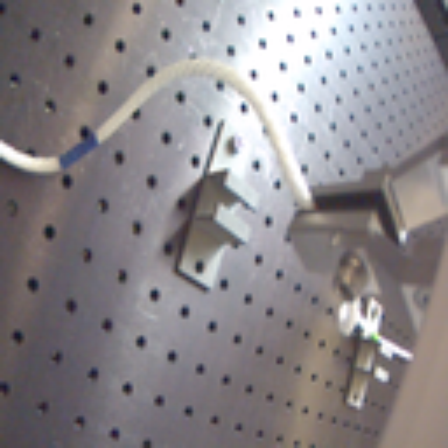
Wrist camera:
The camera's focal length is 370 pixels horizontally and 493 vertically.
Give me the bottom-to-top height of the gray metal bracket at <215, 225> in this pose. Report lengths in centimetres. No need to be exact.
3
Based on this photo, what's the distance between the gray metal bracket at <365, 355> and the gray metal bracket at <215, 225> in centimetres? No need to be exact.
22
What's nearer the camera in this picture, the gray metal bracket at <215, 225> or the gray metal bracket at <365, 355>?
gray metal bracket at <215, 225>
